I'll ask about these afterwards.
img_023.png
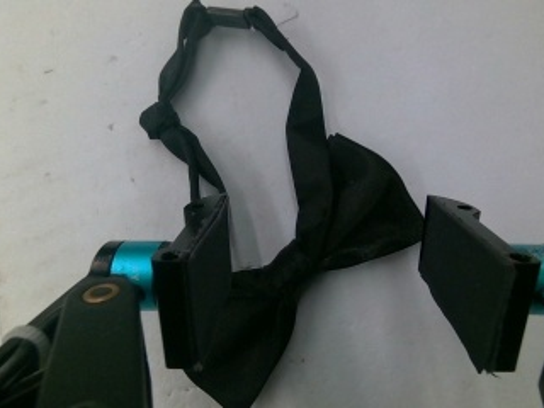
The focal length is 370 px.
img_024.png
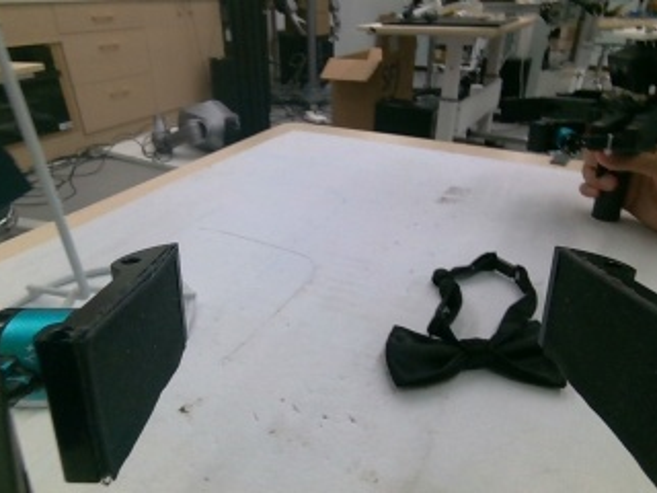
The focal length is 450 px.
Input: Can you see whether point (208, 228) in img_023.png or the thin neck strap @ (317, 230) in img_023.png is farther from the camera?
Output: The farther one is the thin neck strap @ (317, 230) in img_023.png.
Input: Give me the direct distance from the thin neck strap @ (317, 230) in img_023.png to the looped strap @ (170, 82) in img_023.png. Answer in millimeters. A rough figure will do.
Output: roughly 87 mm
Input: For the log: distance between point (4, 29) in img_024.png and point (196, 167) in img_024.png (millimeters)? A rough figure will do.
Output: approx 2260 mm
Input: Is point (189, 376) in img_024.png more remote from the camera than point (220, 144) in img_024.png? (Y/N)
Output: N
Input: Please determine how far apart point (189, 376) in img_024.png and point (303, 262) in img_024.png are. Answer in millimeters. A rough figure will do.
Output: I get 139 mm.
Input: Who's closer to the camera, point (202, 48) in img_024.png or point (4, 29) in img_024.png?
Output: Point (4, 29) in img_024.png, by the look of it.
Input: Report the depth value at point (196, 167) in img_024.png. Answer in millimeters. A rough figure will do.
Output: Depth: 614 mm.
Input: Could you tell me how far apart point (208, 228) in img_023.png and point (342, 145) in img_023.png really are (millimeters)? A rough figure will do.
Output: Around 61 mm, point to point.
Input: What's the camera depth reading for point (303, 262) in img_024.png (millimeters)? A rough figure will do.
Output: The depth is 363 mm.
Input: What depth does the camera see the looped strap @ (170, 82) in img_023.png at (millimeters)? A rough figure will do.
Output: Estimated at 154 mm.
